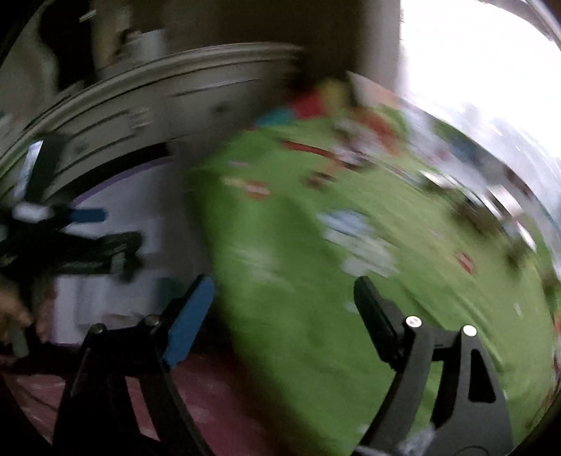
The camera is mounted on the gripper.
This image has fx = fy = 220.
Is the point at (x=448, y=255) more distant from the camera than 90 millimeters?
yes
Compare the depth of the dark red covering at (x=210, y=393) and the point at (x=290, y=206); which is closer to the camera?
the dark red covering at (x=210, y=393)
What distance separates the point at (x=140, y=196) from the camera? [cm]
36.4 centimeters
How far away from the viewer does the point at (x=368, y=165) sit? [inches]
12.8 inches
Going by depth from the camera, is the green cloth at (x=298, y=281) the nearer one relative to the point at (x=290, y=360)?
no
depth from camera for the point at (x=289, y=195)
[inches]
10.0 inches
